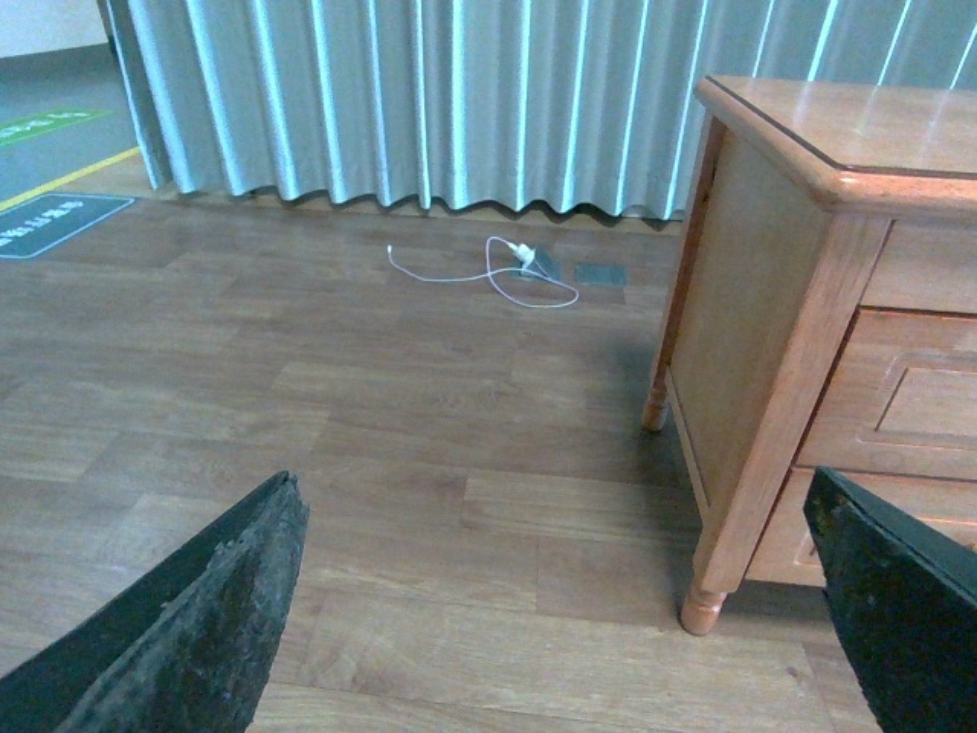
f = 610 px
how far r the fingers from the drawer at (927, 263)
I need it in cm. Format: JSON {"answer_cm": 42.9}
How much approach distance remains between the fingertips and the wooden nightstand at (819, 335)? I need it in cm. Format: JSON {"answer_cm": 31.9}
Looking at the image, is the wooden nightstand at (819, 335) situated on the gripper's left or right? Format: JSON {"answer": "right"}
